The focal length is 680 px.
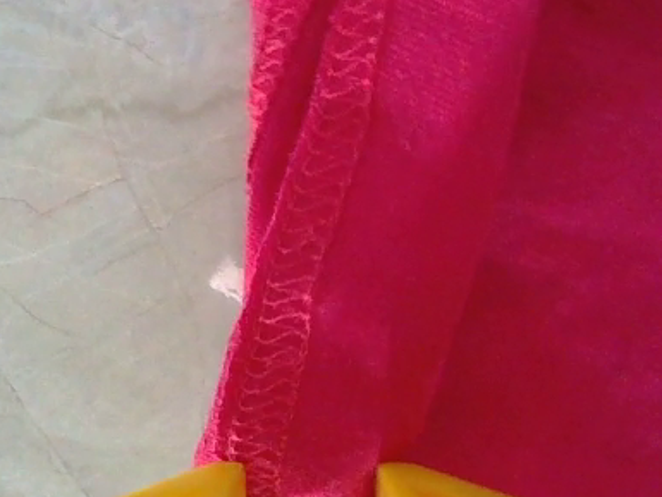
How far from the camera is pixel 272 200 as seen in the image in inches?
3.38

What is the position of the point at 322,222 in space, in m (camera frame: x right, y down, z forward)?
(-0.001, -0.003, 0.082)

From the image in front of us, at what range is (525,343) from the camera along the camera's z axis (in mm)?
102

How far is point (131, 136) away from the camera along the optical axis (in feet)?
0.37

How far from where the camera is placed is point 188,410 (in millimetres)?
130

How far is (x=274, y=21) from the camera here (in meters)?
0.09

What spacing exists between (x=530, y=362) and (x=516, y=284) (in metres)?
0.01

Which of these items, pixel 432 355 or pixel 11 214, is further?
pixel 11 214

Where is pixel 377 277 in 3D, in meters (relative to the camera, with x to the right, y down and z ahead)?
(0.006, 0.004, 0.084)

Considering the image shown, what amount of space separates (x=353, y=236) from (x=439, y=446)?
0.04 metres

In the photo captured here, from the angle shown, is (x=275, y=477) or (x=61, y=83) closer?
(x=275, y=477)

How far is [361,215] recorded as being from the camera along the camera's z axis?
82 mm

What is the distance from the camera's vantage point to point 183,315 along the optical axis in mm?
123

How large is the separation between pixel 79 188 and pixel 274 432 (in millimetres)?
61

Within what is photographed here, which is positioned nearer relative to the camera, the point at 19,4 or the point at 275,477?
the point at 275,477

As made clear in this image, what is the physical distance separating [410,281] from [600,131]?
3.4 cm

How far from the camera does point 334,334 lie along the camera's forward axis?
8.4cm
